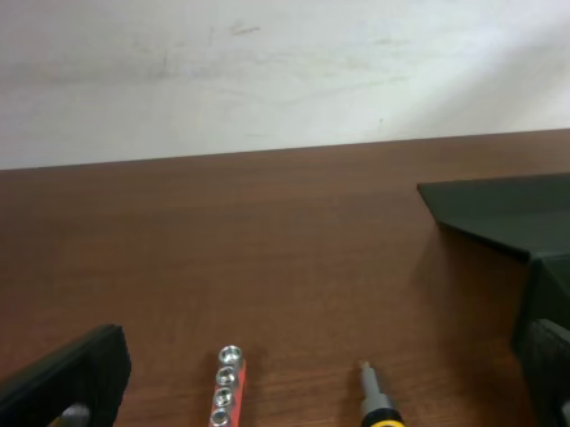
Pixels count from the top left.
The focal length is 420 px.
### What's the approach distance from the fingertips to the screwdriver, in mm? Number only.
94

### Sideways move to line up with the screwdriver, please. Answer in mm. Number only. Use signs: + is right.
29

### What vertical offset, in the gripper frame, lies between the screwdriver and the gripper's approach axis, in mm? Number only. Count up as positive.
-143

